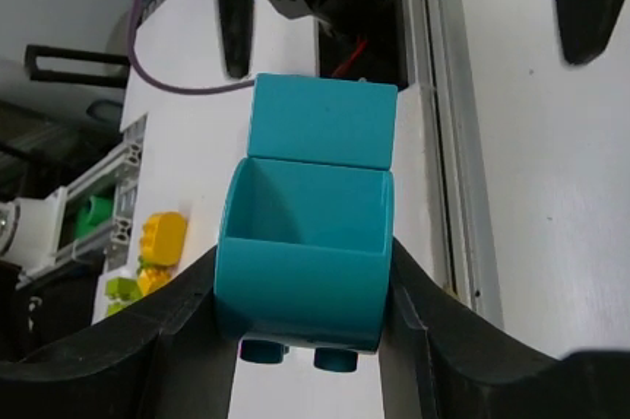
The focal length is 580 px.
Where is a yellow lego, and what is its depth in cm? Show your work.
Location: (164, 228)
Opposite edges: (163, 213), (163, 266)
Span in the image = 266 - 213 = 53 px
Actual span ~ 6.1 cm
Distance = focal length * actual span / span in the image = 580 * 6.1 / 53 = 66.8 cm
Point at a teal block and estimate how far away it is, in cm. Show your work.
Location: (307, 118)
Opposite edges: (252, 114), (393, 127)
Span in the image = sqrt((393 - 252)**2 + (127 - 114)**2) = 142 px
Actual span ~ 3.1 cm
Distance = focal length * actual span / span in the image = 580 * 3.1 / 142 = 12.7 cm
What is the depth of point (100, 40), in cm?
198.3
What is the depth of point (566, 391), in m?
0.033
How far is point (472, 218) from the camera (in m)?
0.392
